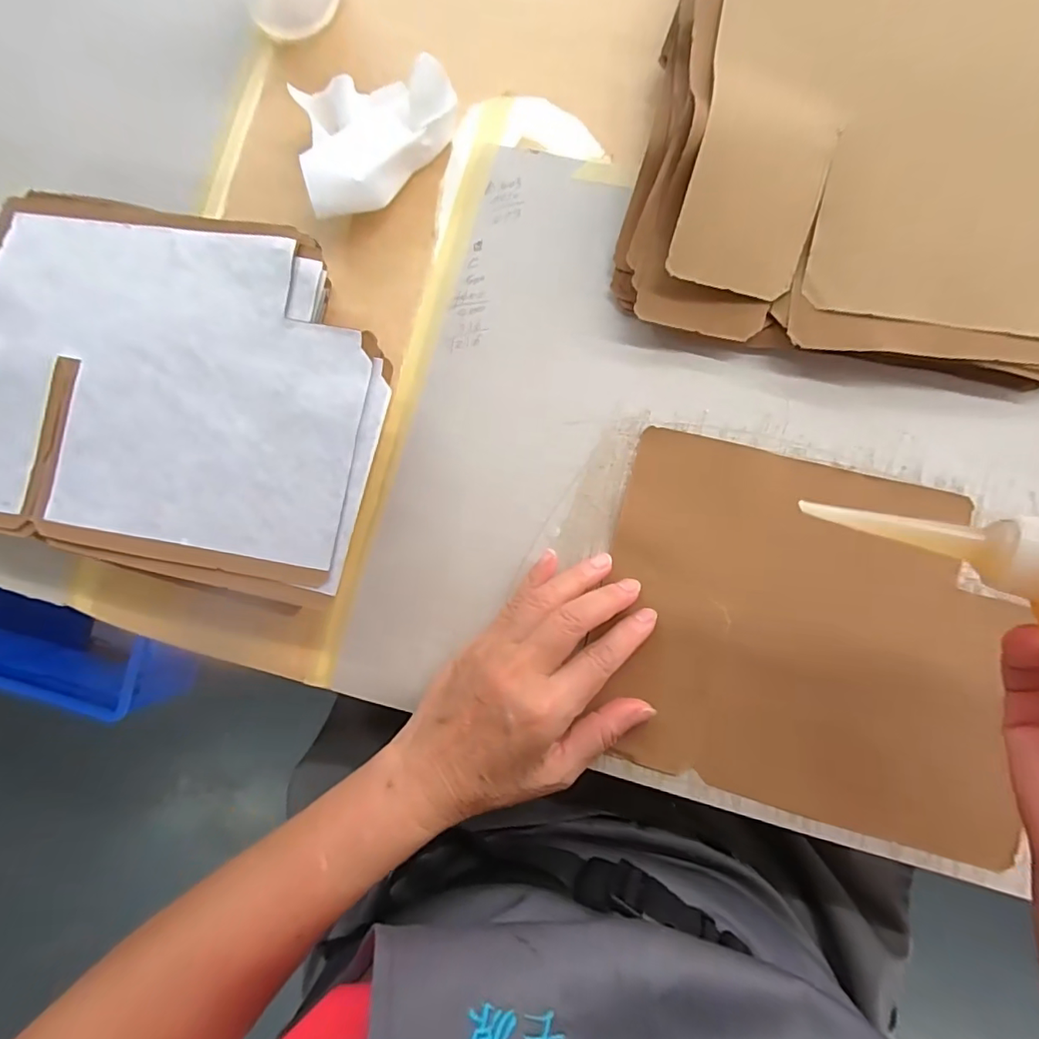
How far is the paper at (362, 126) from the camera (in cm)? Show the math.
Edges: (299, 156), (456, 118)
Actual span ≈ 10.0 cm
Span in the image = √((456 - 299)² + (156 - 118)²) = 162 px
Focal length ≈ 520 px
Distance from the camera = focal length · actual span / span in the image = 520 · 10.0 / 162 = 32.1 cm
